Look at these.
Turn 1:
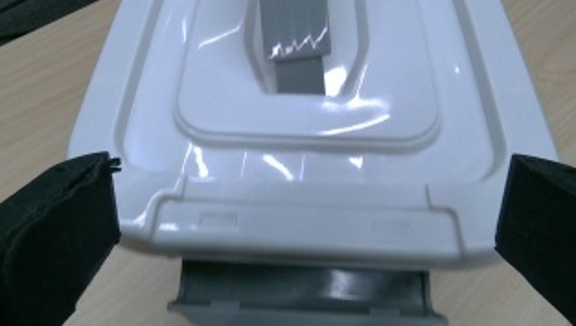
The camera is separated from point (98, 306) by 23.2 centimetres.
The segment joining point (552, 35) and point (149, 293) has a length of 39.1 centimetres.
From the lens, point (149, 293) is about 23.7 centimetres away.
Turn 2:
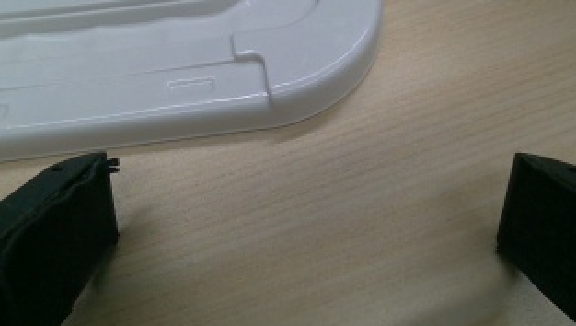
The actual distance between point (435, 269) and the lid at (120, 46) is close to 10.5 centimetres.
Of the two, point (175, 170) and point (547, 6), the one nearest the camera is point (175, 170).
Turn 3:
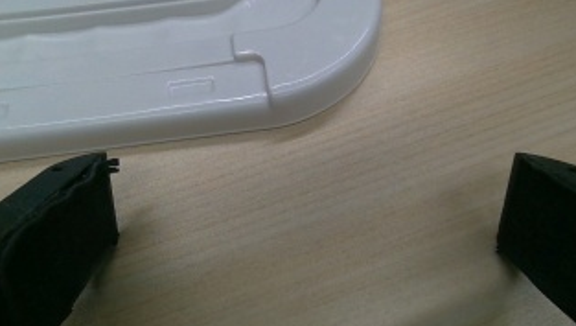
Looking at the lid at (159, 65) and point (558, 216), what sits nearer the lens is point (558, 216).
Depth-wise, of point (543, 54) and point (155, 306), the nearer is point (155, 306).
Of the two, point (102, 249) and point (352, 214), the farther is point (352, 214).
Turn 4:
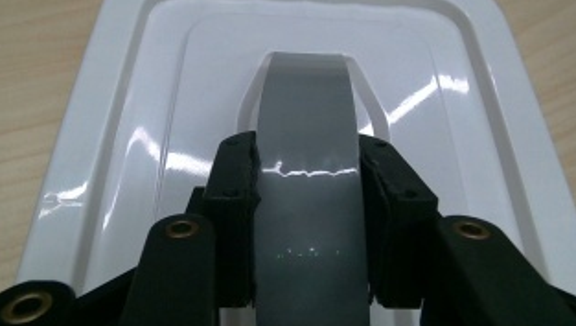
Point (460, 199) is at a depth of 15.2 centimetres.
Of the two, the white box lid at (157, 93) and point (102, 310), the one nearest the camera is point (102, 310).
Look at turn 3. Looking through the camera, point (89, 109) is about 10.1 centimetres away.
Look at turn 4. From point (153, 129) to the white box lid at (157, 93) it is 1.7 centimetres.
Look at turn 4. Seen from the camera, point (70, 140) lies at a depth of 12.7 centimetres.
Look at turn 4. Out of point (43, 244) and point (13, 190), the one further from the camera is point (13, 190).
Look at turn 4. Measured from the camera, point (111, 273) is 12.0 centimetres away.
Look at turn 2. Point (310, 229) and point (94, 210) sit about 5.0 centimetres from each other.
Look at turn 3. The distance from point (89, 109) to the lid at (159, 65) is 2.2 centimetres.
